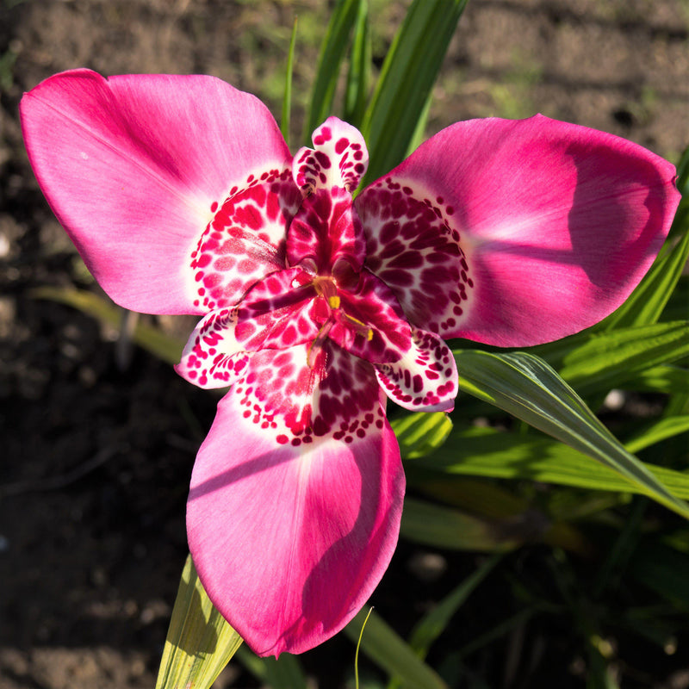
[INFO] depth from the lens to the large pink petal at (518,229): 19.6 cm.
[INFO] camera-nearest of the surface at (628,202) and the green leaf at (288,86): The surface at (628,202).
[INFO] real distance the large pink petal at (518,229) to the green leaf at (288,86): 7.5 cm.
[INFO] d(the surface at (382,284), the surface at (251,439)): 4.3 cm.
